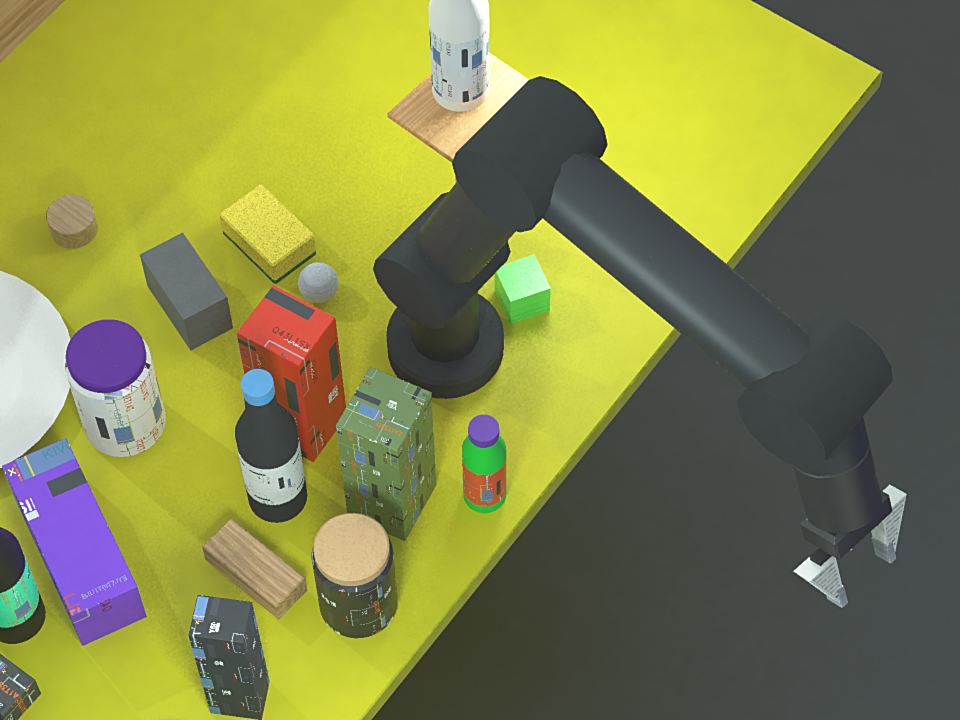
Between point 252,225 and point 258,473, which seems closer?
point 258,473

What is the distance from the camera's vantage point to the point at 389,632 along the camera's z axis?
2325 mm

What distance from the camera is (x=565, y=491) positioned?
10.472ft

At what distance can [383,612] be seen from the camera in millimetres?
2289

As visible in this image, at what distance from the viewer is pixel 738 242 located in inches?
100.45

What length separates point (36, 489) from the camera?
2328 mm

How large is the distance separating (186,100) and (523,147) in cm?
74.6

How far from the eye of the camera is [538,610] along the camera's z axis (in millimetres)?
3104

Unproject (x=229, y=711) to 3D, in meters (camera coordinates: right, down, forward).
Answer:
(-0.240, 0.337, 2.272)

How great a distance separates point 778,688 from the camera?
3.046 metres

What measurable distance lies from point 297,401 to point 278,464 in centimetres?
7.2

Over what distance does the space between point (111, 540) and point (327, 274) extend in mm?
381

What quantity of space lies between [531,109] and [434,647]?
1205mm

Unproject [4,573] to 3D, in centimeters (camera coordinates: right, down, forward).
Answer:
(-44.2, 19.8, 220.3)

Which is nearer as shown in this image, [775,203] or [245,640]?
[245,640]

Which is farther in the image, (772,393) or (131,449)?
(131,449)

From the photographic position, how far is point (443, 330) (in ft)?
7.819
